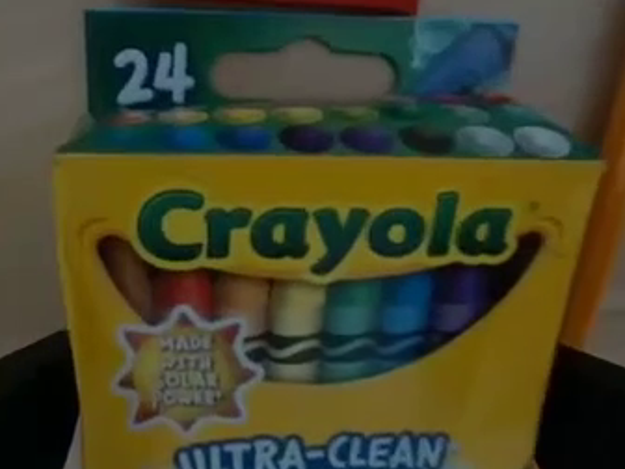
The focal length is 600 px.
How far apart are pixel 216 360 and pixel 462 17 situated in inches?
2.72

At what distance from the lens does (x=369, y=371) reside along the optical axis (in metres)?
0.087

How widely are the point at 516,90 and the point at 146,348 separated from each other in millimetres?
77

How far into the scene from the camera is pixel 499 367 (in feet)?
0.294

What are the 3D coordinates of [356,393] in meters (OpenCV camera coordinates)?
(0.006, 0.023, 0.087)

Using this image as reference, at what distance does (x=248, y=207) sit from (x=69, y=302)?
0.027 m

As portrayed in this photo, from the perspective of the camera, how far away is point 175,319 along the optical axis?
7.9 cm

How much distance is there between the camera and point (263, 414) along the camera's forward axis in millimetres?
86

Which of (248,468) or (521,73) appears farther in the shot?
(521,73)

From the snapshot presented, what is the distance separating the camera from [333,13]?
0.328 ft

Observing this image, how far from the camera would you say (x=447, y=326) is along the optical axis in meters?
0.086

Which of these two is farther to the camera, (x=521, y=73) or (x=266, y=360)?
(x=521, y=73)

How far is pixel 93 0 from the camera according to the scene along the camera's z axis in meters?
0.091

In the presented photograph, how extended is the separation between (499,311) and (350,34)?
0.050 metres

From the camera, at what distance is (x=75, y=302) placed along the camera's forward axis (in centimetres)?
7.7

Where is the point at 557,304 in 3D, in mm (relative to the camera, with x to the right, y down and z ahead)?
(34, 10, 88)

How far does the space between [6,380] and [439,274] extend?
2.39 inches

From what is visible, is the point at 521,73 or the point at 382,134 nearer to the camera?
the point at 382,134

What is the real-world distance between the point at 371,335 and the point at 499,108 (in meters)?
0.042

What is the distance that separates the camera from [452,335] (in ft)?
0.285

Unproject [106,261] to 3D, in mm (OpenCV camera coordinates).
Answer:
(-27, 3, 76)
